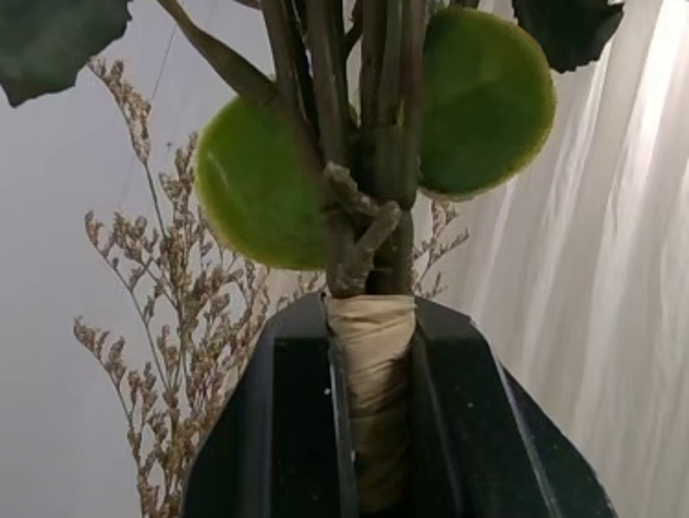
The distance from the camera to the taped stems at pixel (378, 395) is 8 centimeters.
Relative to the camera, the surface at (304, 104) sits at a depth of 9 centimeters.
The real-world distance between the taped stems at pixel (378, 395) and the surface at (314, 37) is approximately 4 centimeters.
The range from the camera to the surface at (314, 37) is 9 centimeters.
In camera coordinates, the surface at (459, 183) has a depth of 9 centimeters.
From the lens, the surface at (435, 109) is about 9 centimeters away.
Relative to the camera, the surface at (514, 395) sits at a depth of 7 centimeters.
